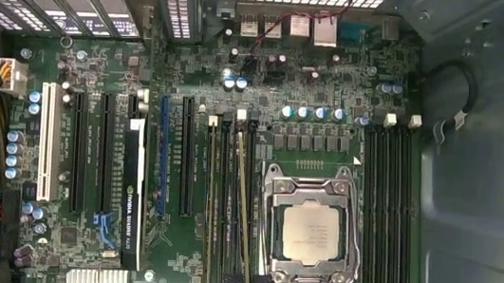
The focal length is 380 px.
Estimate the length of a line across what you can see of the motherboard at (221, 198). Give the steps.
Actual span ≈ 30.3 cm
Endpoints: (22, 203), (417, 194)
Apparent span = sqrt((417 - 22)^2 + (203 - 194)^2) = 395 px
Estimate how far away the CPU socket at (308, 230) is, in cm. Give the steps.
Actual span ≈ 7.4 cm
Endpoints: (263, 229), (357, 232)
Apparent span = sqrt((357 - 263)^2 + (232 - 229)^2) = 94 px
Depth = focal length * actual span / apparent span = 380 * 7.4 / 94 = 29.9 cm
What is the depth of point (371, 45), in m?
0.298
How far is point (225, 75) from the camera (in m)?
0.294
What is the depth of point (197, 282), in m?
0.286
